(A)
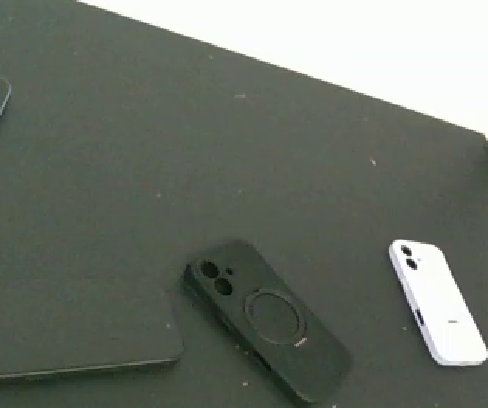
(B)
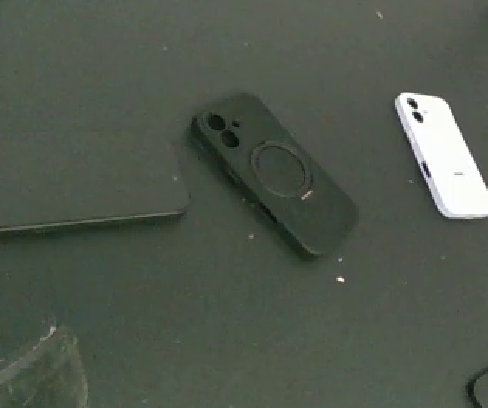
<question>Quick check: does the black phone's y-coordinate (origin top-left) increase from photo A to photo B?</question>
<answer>No.</answer>
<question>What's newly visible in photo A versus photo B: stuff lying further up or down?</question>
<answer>Up.</answer>
